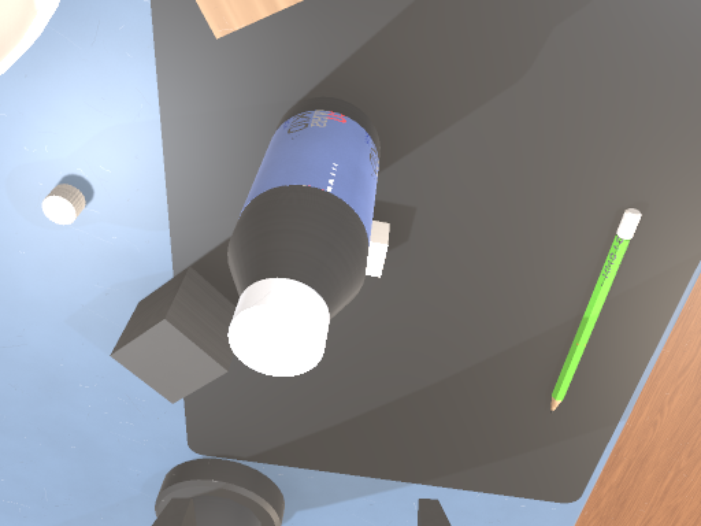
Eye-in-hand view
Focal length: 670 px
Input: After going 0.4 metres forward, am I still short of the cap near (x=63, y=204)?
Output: no
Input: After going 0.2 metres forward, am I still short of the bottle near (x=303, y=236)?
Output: no
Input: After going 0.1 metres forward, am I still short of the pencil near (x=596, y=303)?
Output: yes
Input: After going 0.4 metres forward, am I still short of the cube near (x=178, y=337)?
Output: no
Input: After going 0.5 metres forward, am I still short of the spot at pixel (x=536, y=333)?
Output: no
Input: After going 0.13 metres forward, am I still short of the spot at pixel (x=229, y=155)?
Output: yes
